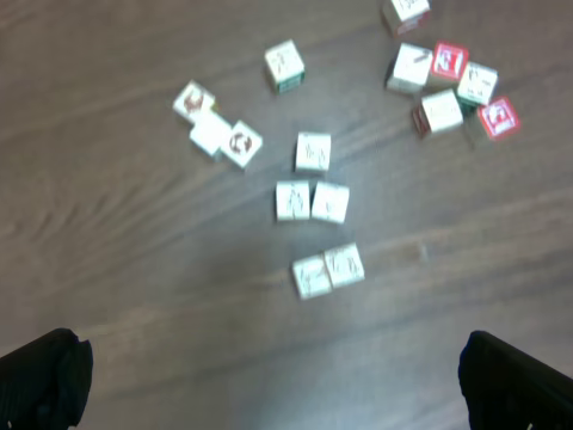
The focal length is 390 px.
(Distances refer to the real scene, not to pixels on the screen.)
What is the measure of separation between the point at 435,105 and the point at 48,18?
1.326 ft

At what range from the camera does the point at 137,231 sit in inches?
15.00

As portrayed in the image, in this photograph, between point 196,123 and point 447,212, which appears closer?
point 196,123

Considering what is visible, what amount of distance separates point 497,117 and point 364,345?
0.244m

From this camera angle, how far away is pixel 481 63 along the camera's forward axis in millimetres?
396

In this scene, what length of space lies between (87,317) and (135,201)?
0.126 meters

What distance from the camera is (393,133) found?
39.0cm

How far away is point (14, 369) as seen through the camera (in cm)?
6.9

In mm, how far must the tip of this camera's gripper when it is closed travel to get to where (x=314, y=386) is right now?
311

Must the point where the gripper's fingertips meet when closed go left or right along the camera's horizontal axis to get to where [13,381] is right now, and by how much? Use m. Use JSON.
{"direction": "left", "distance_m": 0.044}

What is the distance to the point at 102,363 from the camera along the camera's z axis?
0.372 m

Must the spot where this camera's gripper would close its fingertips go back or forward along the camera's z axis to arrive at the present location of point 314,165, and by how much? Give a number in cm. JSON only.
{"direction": "forward", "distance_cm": 26.3}

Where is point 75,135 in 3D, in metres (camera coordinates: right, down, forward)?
(-0.218, -0.082, 0.386)

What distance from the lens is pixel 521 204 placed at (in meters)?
0.388

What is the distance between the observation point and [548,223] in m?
0.388

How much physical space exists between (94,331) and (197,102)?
0.248 metres

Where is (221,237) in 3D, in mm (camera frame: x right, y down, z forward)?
(-65, 22, 382)

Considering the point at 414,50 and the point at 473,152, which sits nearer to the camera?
the point at 414,50

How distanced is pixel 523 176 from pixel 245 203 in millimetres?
272

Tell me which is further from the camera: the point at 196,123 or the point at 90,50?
the point at 90,50

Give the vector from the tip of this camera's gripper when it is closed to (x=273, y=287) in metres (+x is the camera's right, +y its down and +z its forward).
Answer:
(-0.006, 0.037, 0.285)

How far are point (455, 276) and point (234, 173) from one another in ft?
0.777

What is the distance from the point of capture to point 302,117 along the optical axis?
0.390 m

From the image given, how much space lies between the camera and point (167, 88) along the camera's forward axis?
0.390 metres

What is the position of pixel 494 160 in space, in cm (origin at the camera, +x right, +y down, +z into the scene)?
(20.2, -5.3, 39.0)
